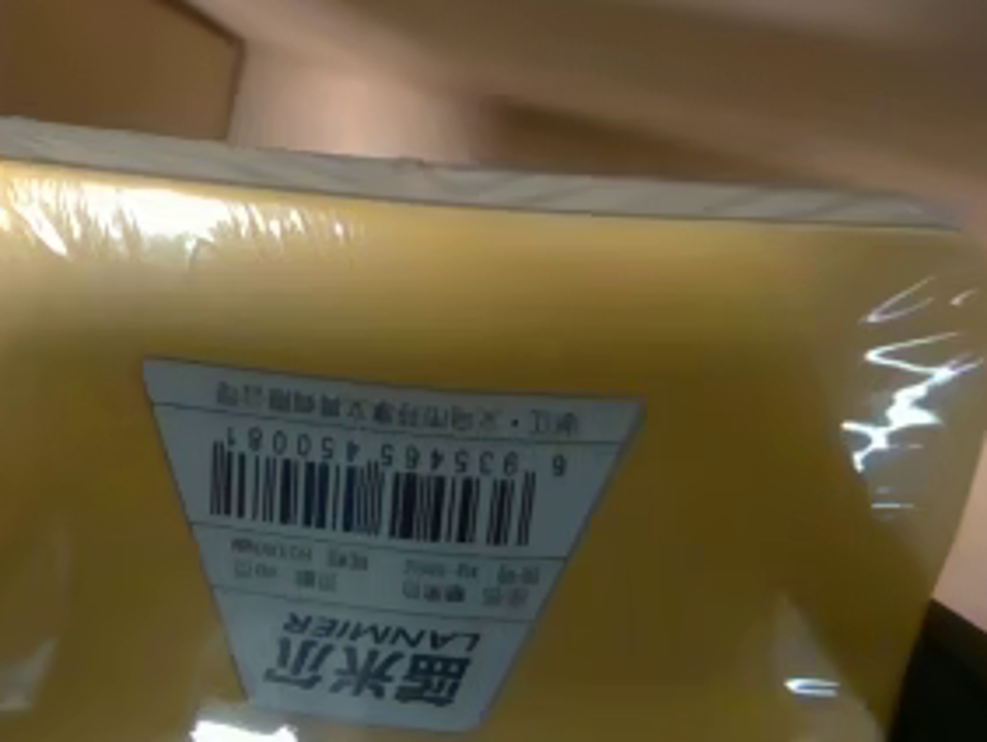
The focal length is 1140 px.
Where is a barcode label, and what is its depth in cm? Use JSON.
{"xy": [362, 502], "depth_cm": 7.2}
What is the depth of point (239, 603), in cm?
7.6
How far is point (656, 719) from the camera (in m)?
0.08
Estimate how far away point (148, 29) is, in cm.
17.0
